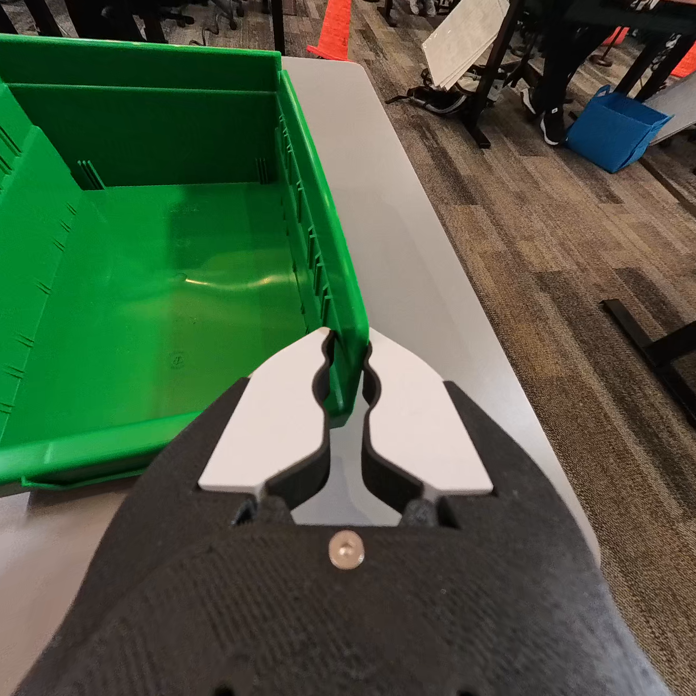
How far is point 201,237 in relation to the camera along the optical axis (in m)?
0.27

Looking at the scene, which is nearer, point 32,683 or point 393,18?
point 32,683

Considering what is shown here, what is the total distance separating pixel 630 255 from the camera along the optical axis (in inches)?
58.20

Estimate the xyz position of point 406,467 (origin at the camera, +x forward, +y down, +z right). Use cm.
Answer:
(6.9, 2.8, 1.4)

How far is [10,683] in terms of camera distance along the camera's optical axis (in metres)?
0.12

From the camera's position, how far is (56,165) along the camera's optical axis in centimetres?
24.8

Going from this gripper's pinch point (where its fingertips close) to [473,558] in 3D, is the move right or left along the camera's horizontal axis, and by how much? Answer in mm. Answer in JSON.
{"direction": "right", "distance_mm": 22}

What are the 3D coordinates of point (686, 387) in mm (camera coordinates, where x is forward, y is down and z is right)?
(1050, 141, 1216)

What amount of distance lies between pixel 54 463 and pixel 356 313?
139 millimetres

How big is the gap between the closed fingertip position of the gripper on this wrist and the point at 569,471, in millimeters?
1082

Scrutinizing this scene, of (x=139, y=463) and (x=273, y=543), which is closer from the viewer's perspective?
(x=273, y=543)

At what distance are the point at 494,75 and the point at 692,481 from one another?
2.24 m

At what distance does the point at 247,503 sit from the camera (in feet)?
0.20

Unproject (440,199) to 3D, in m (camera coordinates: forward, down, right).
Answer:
(1.543, -0.782, 0.487)

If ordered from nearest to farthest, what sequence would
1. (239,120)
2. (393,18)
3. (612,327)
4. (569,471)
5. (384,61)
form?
(239,120), (569,471), (612,327), (384,61), (393,18)

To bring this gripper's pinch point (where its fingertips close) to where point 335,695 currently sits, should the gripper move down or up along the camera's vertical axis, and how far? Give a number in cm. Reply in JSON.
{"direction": "down", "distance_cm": 5.1}

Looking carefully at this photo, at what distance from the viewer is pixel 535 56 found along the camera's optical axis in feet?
8.44

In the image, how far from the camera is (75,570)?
14.4 cm

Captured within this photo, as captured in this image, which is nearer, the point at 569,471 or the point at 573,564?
the point at 573,564

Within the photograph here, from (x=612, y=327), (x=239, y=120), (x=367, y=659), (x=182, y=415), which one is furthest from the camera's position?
(x=612, y=327)

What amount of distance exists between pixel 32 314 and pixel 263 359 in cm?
15.9

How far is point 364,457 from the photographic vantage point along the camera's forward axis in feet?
0.25

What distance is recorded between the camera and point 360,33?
280.7 centimetres

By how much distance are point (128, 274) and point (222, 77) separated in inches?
7.07

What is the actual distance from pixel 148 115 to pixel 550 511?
0.37 m

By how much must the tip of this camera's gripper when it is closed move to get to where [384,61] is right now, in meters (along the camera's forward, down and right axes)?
(2.368, -2.456, 0.311)

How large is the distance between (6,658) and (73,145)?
346 mm
